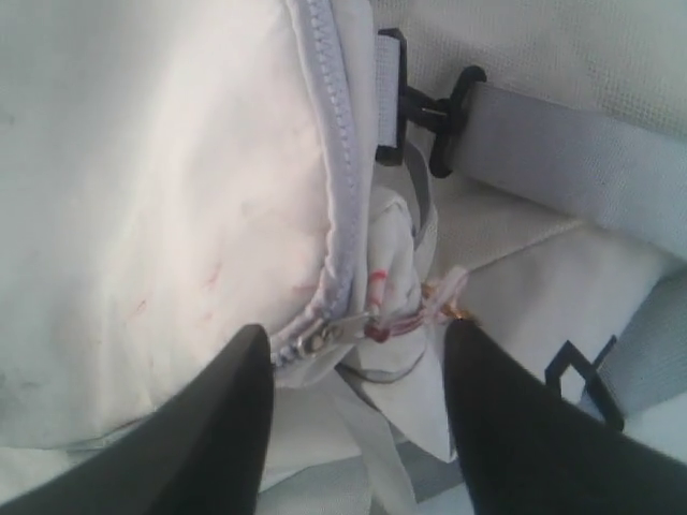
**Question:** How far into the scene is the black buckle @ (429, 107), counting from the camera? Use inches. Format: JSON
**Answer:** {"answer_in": 8.0}

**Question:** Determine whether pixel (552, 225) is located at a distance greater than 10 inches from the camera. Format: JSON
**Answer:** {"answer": false}

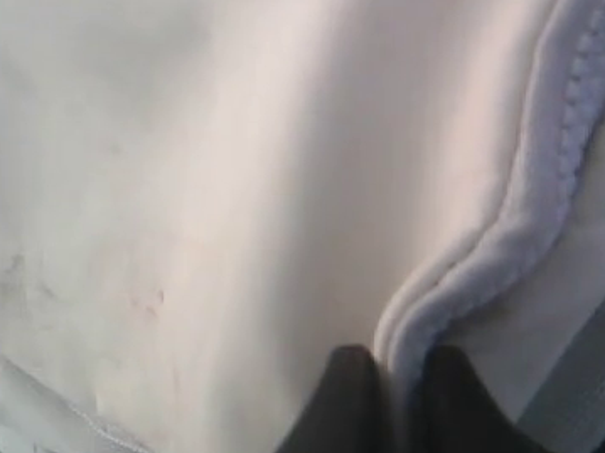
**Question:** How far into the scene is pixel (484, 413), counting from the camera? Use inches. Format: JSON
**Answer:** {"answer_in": 3.6}

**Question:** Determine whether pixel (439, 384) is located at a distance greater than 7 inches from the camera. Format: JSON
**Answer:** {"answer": false}

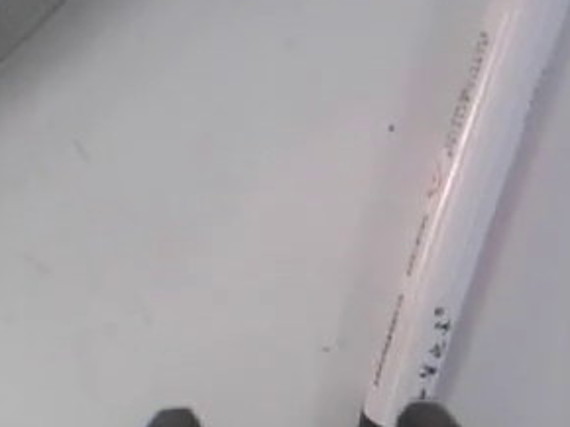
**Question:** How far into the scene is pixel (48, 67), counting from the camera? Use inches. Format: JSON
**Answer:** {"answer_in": 8.8}

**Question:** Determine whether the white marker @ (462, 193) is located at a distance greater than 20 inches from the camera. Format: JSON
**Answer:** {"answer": false}

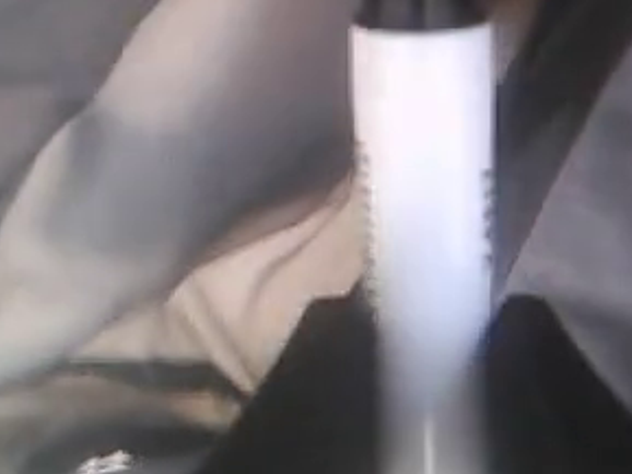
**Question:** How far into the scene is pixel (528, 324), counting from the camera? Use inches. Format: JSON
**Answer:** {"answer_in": 4.3}

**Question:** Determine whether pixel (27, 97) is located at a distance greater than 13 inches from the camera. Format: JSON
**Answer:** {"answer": false}

